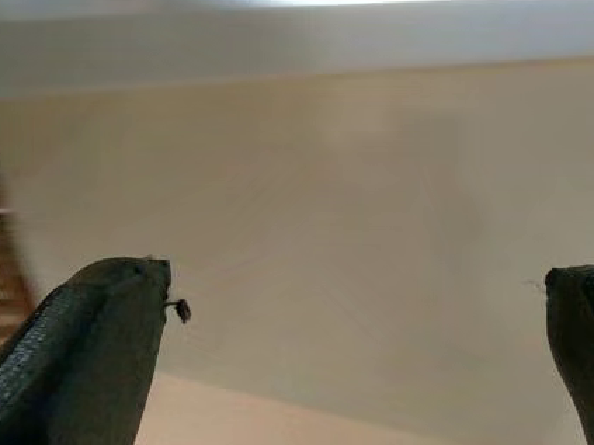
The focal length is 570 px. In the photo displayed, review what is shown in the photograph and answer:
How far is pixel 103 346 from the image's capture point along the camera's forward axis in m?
0.073

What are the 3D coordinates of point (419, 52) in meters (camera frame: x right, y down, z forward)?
(0.066, -0.093, 0.308)

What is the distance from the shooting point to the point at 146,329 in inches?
3.54

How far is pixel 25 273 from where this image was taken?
1.182 ft

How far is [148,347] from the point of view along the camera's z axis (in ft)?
0.297

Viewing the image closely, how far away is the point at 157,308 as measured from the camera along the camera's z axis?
0.096 meters

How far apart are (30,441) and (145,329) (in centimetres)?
3.1

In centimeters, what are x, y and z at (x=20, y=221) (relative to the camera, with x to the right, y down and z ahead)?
(-15.7, -0.1, 32.7)

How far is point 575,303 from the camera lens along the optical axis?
9.0 centimetres

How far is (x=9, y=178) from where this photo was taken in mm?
308

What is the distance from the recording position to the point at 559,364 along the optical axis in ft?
0.313

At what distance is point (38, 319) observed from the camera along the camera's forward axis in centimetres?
7.3

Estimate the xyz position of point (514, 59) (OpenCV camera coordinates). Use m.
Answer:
(0.125, -0.094, 0.322)
